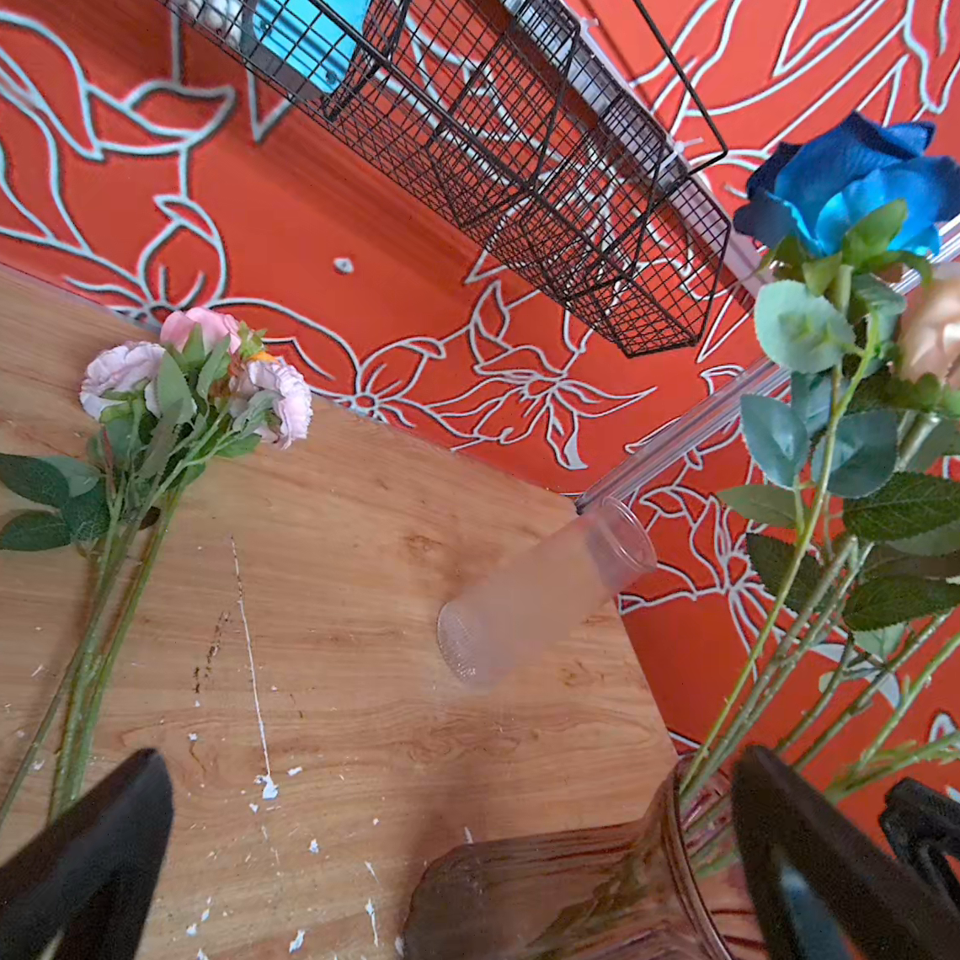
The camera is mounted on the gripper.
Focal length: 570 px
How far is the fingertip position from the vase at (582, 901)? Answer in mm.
271 millimetres
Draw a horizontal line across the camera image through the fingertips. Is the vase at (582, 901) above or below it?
below
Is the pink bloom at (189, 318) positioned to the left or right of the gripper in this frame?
left
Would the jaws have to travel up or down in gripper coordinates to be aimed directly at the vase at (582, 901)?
down
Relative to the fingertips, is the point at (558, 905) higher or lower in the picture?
lower
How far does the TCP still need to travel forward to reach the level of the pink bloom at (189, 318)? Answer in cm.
39.7 centimetres
